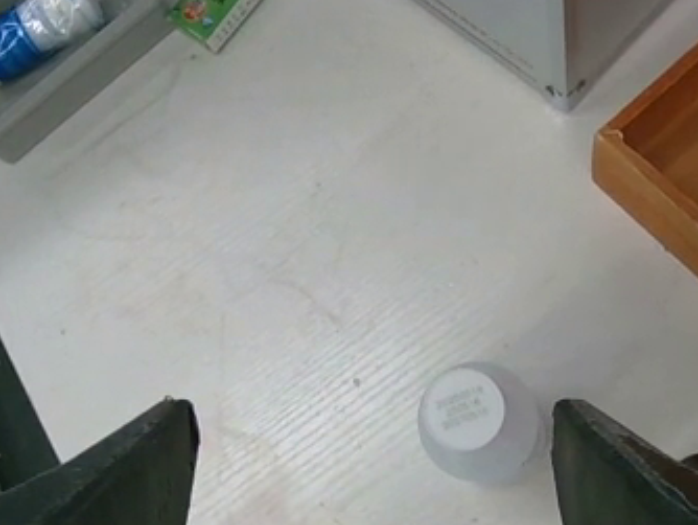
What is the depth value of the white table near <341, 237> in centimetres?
The camera is separated from the white table near <341, 237> by 41.6 centimeters.
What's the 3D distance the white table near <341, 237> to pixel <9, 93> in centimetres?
Measured point to point, the white table near <341, 237> and pixel <9, 93> are 23.0 centimeters apart.
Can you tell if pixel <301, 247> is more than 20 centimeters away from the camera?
yes
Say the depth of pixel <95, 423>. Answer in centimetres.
The range from the camera to pixel <95, 423> is 41.9 centimeters.
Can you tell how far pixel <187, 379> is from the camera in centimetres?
Pixel <187, 379> is at a depth of 41.3 centimeters.
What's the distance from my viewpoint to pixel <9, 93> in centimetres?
In this image, the depth of pixel <9, 93> is roughly 49.7 centimeters.
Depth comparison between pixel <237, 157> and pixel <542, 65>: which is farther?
Looking at pixel <237, 157> and pixel <542, 65>, the one further back is pixel <237, 157>.
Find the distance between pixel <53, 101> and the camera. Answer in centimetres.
In camera coordinates, pixel <53, 101> has a depth of 46.7 centimeters.
